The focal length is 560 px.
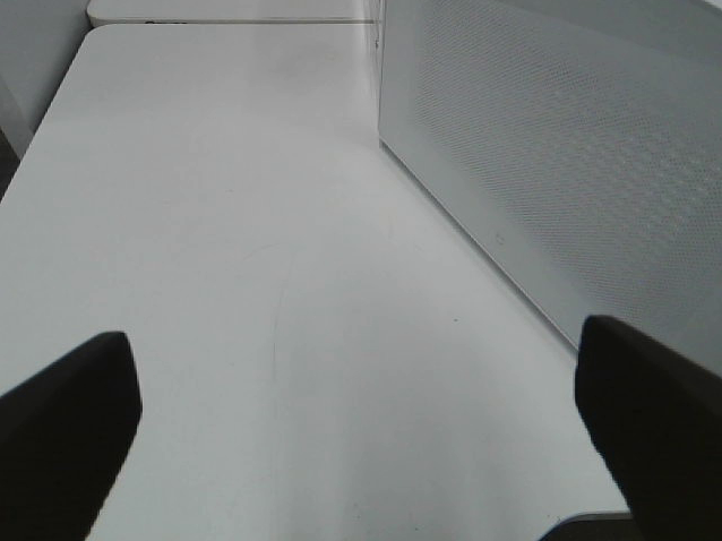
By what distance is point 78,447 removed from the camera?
100 mm

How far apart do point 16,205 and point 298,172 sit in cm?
24.9

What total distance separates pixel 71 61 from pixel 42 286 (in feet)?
1.17

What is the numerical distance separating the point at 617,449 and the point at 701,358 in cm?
23.8

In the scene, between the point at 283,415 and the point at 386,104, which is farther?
the point at 386,104

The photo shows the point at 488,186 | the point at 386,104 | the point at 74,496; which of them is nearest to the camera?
the point at 74,496

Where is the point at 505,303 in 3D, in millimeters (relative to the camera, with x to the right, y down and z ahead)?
(111, 26, 433)

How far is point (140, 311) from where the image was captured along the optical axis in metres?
0.43

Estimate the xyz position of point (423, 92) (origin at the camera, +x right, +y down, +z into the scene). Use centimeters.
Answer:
(5.1, -14.4, 44.6)

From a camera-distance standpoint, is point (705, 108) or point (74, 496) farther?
point (705, 108)

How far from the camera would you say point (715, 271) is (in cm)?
28.1

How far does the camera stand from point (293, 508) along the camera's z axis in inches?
13.46

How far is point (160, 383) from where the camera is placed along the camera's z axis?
1.282 ft

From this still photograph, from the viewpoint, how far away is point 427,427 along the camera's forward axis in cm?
37.3

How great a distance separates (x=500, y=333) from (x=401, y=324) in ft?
0.24

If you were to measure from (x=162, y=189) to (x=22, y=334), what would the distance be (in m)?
0.17

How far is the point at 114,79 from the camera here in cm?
61.5

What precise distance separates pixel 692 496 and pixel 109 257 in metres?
0.45

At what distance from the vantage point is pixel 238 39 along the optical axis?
67.0cm

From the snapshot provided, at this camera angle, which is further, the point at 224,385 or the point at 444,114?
the point at 444,114

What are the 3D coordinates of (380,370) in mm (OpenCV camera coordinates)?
(14, 70, 397)

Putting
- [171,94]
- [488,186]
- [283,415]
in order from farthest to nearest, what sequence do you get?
[171,94] > [488,186] > [283,415]

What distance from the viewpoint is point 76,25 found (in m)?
0.68
